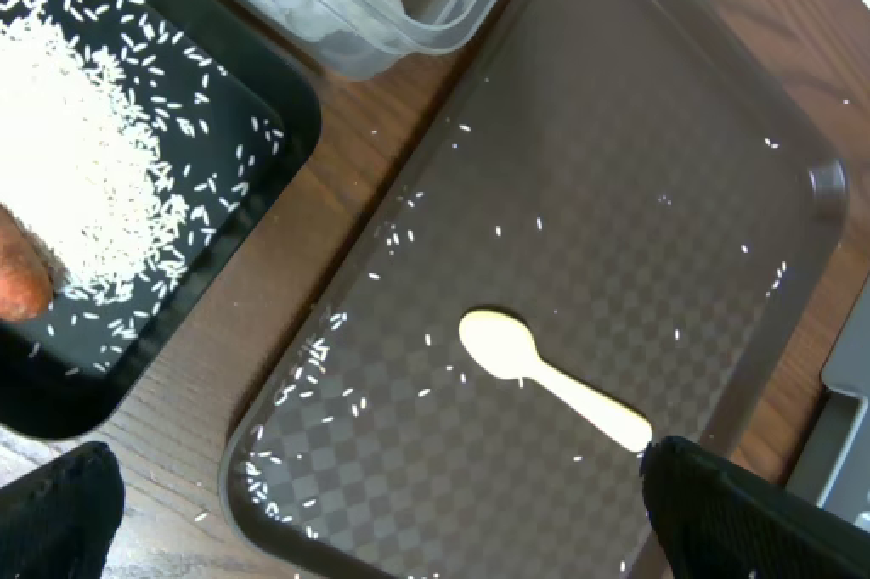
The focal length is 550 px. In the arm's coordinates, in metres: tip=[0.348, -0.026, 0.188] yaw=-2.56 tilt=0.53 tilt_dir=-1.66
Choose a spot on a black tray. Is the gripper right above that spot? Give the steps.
Black tray: pixel (636, 162)
Where the gripper would land: (242, 322)
Error right in the picture ≈ 0.243 m
Error up in the picture ≈ 0.094 m
Picture right, in the arm's axes = (cos(yaw), sin(yaw)) = (cos(-2.56), sin(-2.56)) = (-0.836, -0.549)
Picture up, in the arm's axes = (-sin(yaw), cos(yaw)) = (0.549, -0.836)
Move = error right · picture right + error up · picture up = 0.243 · (-0.836, -0.549) + 0.094 · (0.549, -0.836) = (-0.152, -0.212) m
Target = tip + move = (0.348, -0.026) + (-0.152, -0.212) = (0.196, -0.238) m
Distance to move = √((-0.152)² + (-0.212)²) = 0.261 m
Lined up (within 0.02 m)? 0.261 ≥ 0.02, so no
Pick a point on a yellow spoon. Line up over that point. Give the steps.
Yellow spoon: pixel (497, 335)
Where the gripper would land: (242, 322)
Error right in the picture ≈ 0.143 m
Error up in the picture ≈ -0.012 m
Picture right, in the arm's axes = (cos(yaw), sin(yaw)) = (cos(-2.56), sin(-2.56)) = (-0.836, -0.549)
Picture up, in the arm's axes = (-sin(yaw), cos(yaw)) = (0.549, -0.836)
Move = error right · picture right + error up · picture up = 0.143 · (-0.836, -0.549) + (-0.012) · (0.549, -0.836) = (-0.126, -0.068) m
Target = tip + move = (0.348, -0.026) + (-0.126, -0.068) = (0.222, -0.094) m
Distance to move = √((-0.126)² + (-0.068)²) = 0.143 m
Lined up already (within 0.02 m)? 0.143 ≥ 0.02, so no
